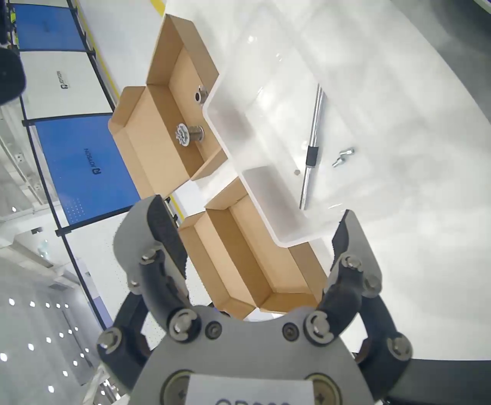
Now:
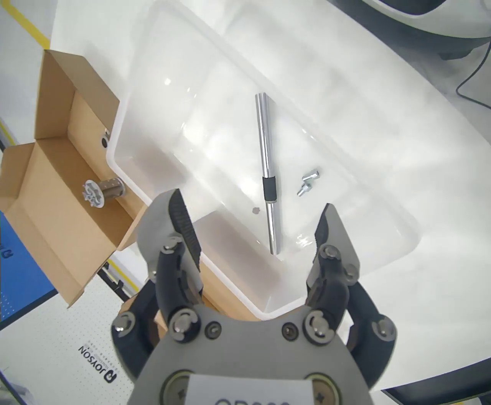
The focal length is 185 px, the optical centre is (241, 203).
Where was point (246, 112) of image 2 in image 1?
[309, 91]
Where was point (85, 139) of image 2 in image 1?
[181, 91]
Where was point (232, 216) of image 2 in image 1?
[277, 173]
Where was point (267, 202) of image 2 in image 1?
[307, 167]
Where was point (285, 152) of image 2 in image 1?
[332, 129]
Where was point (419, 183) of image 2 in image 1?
[435, 178]
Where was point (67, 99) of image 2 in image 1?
[174, 56]
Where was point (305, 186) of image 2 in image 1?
[340, 160]
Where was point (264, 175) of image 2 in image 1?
[310, 145]
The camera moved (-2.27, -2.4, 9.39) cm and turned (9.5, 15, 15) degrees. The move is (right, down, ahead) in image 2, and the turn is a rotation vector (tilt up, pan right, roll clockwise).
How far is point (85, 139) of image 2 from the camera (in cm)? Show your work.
Same point in image 1: (181, 91)
Lens distortion: too large to triangulate
Depth ≈ 38.0 cm
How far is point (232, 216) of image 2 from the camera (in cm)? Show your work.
Same point in image 1: (277, 173)
Lens distortion: small
With the camera's turn undone = (277, 173) rotated by (-9.5, -15, -15) degrees = (224, 202)
Disparity in y = 202 - 216 = -14 px
Pixels from centre = 202 - 203 = -1 px
Depth = (focal length · move down - pixels from centre · move ahead) / disparity = (185 · (-2.4) - (-1) · 9.39) / (-14) = (-444 - (-9.39)) / (-14) = -434.61 / (-14) = 31.0 cm
